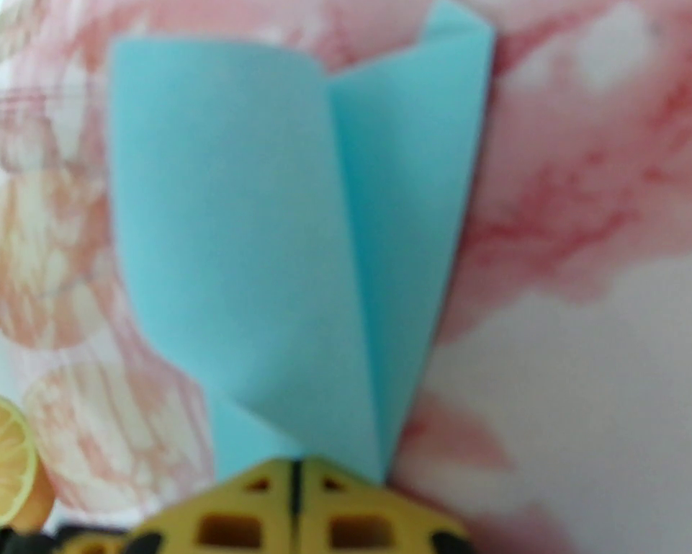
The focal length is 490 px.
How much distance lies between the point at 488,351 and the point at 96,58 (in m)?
0.148

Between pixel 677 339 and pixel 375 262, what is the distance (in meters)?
0.045

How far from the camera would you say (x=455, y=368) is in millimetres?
69

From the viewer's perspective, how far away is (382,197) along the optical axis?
0.069m

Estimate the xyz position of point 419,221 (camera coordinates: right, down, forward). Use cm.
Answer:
(1.0, -0.8, 6.6)

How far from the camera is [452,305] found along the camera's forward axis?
67mm

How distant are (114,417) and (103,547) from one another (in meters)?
0.070

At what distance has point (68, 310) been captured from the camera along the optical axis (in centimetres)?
20.5

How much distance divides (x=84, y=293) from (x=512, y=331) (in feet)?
0.580

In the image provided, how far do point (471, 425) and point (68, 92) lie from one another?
181 mm

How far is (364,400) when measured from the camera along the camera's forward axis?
0.078 meters

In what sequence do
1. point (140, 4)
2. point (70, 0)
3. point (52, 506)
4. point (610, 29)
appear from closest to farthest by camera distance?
1. point (610, 29)
2. point (140, 4)
3. point (70, 0)
4. point (52, 506)

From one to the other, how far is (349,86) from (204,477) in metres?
0.123

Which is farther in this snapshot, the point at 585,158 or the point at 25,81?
the point at 25,81

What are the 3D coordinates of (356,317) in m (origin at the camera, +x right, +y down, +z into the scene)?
(0.002, 0.006, 0.075)

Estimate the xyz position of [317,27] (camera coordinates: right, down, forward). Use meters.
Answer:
(-0.004, -0.041, 0.071)

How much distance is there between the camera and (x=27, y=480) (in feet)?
1.886

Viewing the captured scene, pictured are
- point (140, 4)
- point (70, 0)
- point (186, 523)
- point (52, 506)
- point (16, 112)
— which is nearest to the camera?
point (186, 523)

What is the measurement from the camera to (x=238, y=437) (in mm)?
109

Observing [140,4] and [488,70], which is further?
[140,4]

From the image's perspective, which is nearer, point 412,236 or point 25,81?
point 412,236

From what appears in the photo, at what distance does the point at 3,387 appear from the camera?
0.562m

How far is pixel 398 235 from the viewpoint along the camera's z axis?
0.226 ft
